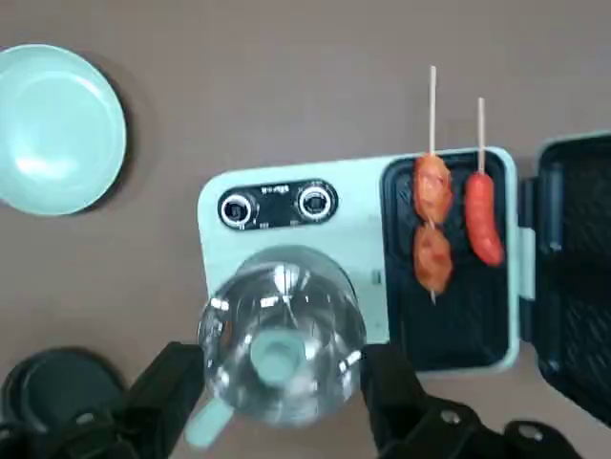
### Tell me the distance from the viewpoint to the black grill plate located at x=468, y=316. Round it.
42 cm.

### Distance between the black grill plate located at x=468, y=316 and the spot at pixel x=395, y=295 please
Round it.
9 cm.

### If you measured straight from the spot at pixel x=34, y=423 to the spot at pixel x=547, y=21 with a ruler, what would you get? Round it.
84 cm.

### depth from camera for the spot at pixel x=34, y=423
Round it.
51 cm.

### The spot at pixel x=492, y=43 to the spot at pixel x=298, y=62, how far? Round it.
23 cm.

